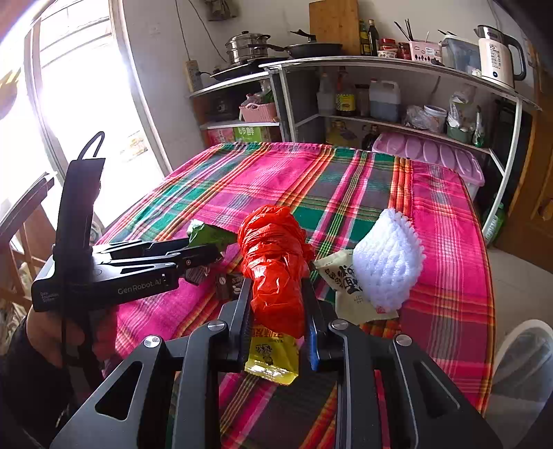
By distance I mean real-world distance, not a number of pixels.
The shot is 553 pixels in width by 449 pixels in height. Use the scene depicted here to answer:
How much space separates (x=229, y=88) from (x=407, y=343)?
4.672ft

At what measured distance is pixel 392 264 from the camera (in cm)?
12.3

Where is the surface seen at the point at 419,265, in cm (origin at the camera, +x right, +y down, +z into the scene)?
(9.3, 2.1, 11.3)

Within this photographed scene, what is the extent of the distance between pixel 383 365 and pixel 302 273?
0.070 m

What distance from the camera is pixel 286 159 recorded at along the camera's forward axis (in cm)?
38.0

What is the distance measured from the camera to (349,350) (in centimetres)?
6.1

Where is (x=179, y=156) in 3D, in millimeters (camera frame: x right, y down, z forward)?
(-649, -514, 1273)

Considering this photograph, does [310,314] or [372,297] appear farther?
[372,297]

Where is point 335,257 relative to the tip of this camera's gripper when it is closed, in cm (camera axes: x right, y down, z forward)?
(5.4, -1.4, 6.0)

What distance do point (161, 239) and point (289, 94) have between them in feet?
2.895

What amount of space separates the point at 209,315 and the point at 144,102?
1375 millimetres

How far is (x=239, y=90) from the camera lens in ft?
3.479

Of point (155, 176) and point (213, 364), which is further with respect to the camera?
point (155, 176)

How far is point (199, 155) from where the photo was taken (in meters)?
0.484

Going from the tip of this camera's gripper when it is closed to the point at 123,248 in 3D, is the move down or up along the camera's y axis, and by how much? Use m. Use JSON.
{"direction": "up", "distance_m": 0.021}

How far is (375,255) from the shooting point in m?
0.135

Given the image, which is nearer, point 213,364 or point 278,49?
point 213,364

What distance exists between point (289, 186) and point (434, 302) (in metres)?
0.242

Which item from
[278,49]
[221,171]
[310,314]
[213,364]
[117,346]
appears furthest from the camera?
[278,49]

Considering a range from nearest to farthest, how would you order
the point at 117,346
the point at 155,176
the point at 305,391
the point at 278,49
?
the point at 305,391
the point at 117,346
the point at 278,49
the point at 155,176

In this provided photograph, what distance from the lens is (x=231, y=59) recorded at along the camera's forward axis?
2.999 ft

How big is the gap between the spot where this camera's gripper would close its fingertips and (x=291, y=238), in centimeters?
3.5

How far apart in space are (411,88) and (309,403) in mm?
1284

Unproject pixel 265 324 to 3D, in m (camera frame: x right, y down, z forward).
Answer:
(-0.005, 0.043, 0.094)

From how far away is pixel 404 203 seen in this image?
0.765ft

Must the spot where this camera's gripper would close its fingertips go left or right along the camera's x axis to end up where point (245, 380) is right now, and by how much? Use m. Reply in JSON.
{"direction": "left", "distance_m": 0.023}

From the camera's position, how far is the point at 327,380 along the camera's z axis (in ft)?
0.396
